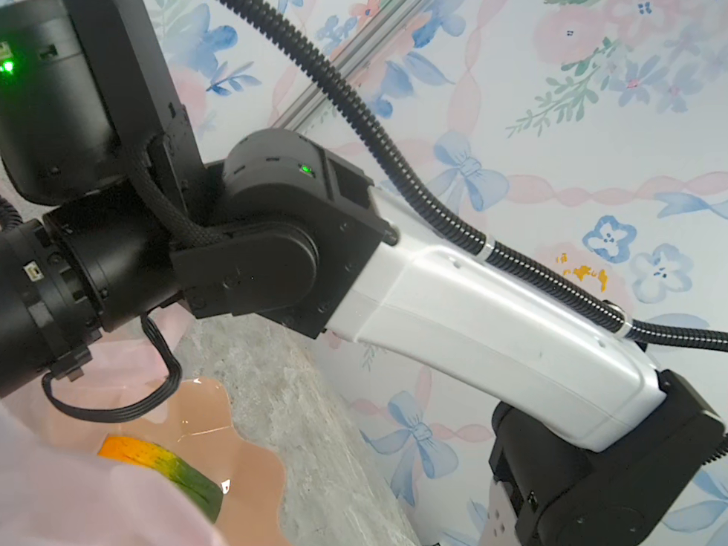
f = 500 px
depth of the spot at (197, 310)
215mm, roughly.
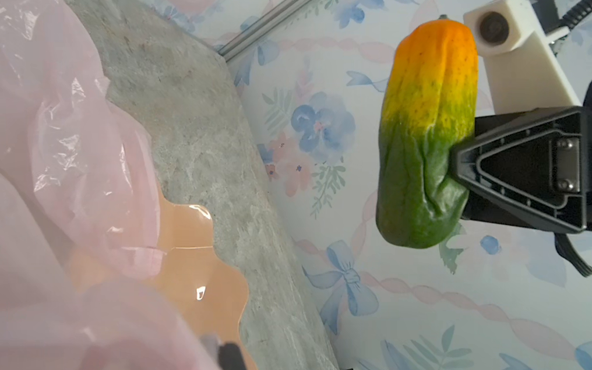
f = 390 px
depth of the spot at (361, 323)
859mm, roughly.
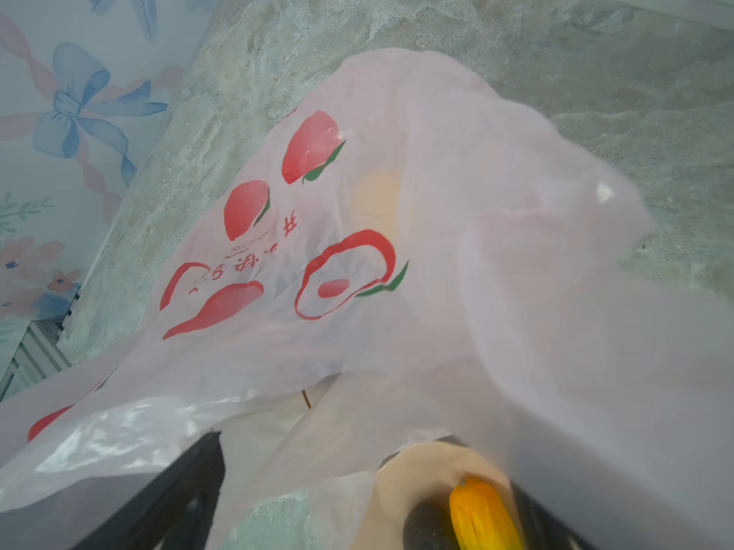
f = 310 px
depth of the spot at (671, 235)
266mm, roughly.
